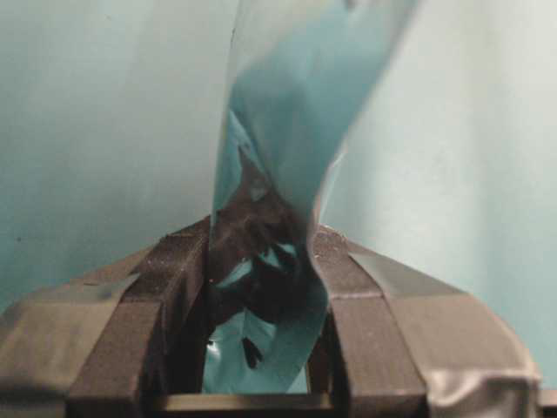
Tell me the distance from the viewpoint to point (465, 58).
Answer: About 21.2 centimeters
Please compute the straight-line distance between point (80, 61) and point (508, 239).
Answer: About 14.9 centimeters
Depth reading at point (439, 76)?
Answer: About 20.5 centimeters
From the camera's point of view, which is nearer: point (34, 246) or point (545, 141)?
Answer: Point (34, 246)
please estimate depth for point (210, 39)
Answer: About 18.6 centimeters
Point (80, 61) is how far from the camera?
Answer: About 17.4 centimeters
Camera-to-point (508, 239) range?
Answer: About 18.0 centimeters
